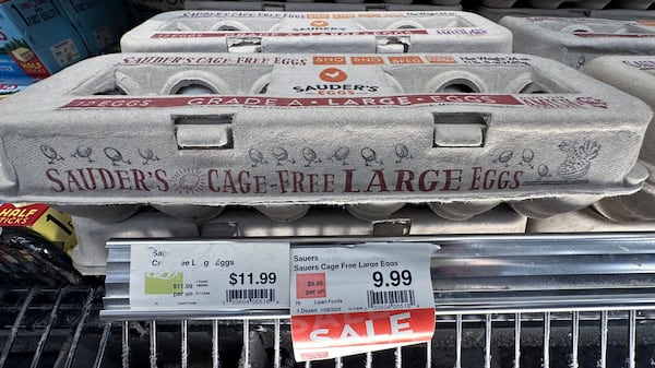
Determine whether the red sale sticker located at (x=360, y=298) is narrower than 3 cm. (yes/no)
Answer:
no
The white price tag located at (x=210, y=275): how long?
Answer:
From one end to the other, the white price tag located at (x=210, y=275) is roughly 7.1 cm.
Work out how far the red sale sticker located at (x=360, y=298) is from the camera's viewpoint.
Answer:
In this image, the depth of the red sale sticker located at (x=360, y=298) is roughly 27.2 cm.
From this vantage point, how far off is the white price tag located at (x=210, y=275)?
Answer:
Looking through the camera, the white price tag located at (x=210, y=275) is about 27.3 cm away.
